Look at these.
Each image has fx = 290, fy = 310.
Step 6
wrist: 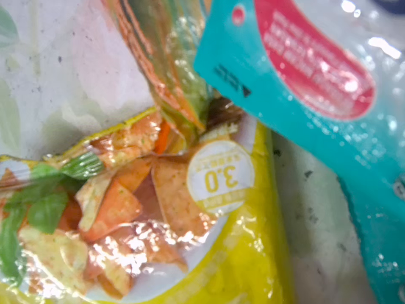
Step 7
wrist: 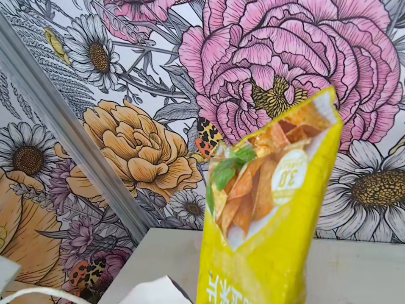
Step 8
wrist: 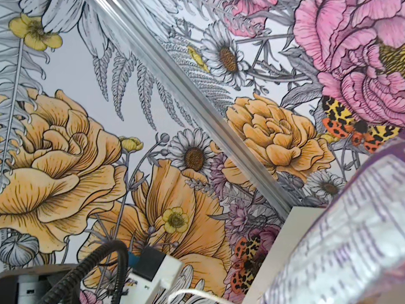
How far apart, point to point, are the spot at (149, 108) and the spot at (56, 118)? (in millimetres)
167 millimetres
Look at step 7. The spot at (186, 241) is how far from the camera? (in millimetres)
740 millimetres
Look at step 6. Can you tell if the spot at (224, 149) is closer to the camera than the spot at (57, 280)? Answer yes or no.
yes
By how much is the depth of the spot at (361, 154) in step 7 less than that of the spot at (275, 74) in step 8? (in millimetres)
79 millimetres
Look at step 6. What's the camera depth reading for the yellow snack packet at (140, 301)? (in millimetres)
100 millimetres
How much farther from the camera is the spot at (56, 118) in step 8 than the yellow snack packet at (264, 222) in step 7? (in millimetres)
514 millimetres
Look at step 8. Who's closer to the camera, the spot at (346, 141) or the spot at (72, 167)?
the spot at (346, 141)
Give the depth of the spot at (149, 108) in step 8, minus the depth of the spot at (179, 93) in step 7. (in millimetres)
144 millimetres
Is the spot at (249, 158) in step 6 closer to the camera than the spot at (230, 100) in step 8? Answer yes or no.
yes
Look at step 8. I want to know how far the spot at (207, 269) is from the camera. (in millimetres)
708 millimetres
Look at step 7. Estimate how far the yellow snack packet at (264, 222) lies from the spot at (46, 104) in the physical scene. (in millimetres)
684 millimetres
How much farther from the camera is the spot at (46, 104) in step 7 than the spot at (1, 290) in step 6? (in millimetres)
567 millimetres
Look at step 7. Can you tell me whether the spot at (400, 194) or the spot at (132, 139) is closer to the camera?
the spot at (400, 194)
